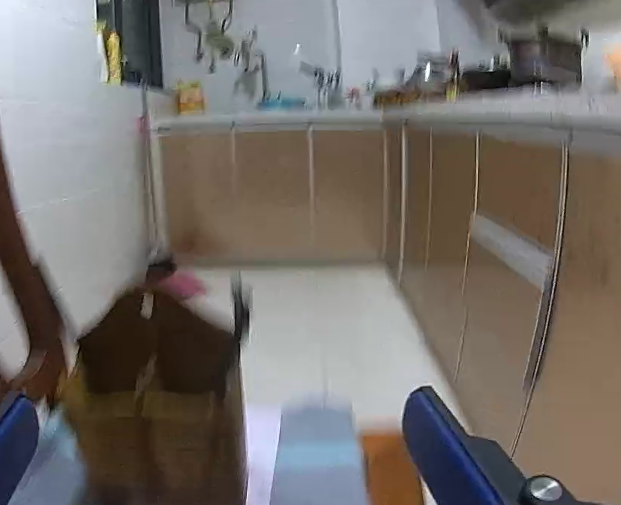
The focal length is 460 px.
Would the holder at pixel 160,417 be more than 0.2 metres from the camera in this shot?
yes
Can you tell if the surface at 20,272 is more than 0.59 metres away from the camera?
no
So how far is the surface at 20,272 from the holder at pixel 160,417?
0.24 metres
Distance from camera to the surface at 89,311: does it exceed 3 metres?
no
